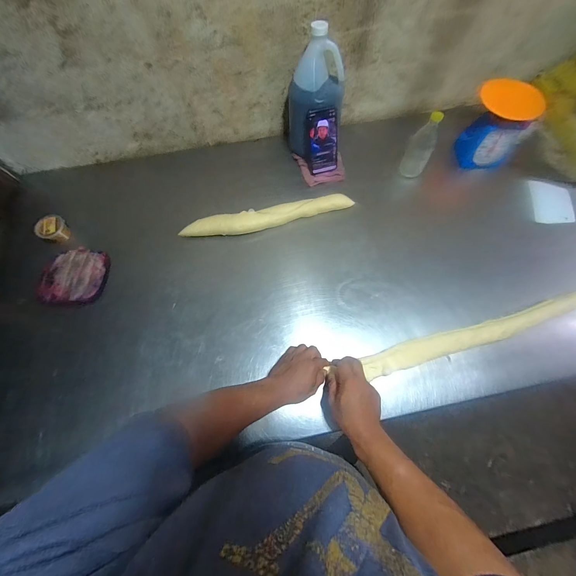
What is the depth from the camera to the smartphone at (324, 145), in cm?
73.7
